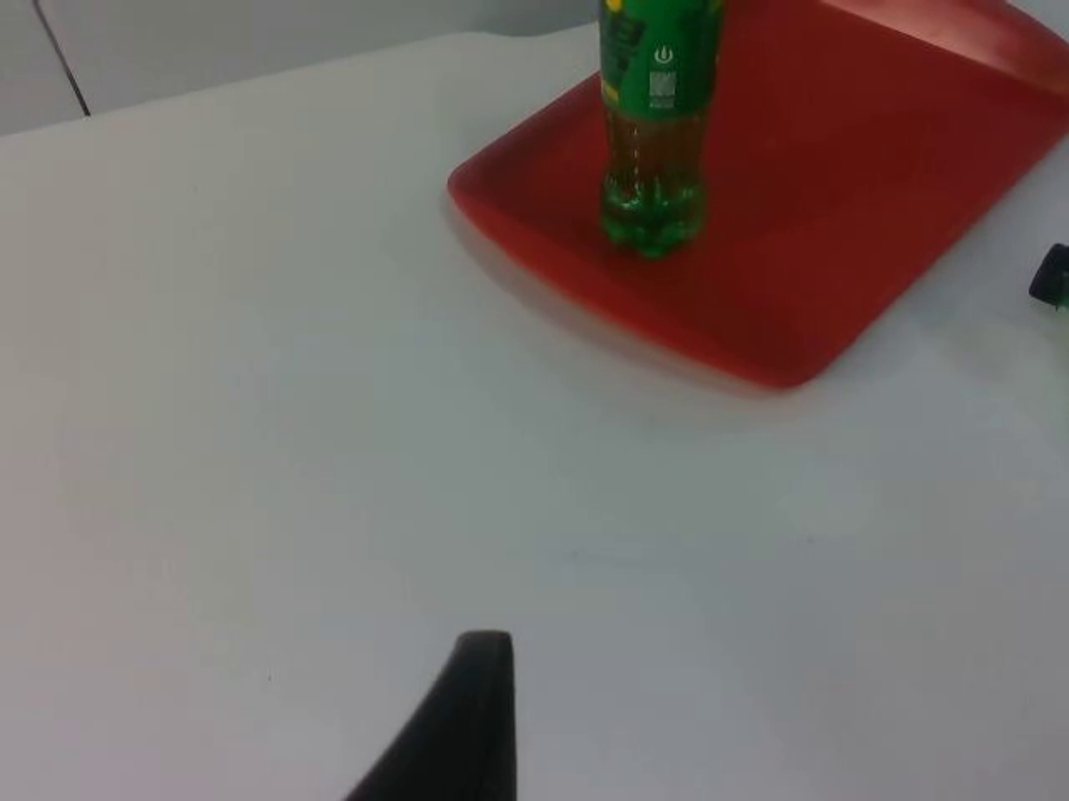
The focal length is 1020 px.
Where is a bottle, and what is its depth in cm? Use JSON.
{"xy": [658, 42], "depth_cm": 46.7}
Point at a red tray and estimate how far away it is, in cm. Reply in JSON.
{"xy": [874, 125], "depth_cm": 64.4}
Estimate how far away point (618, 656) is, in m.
0.428
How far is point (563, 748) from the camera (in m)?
0.405
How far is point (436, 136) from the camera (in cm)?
66.9
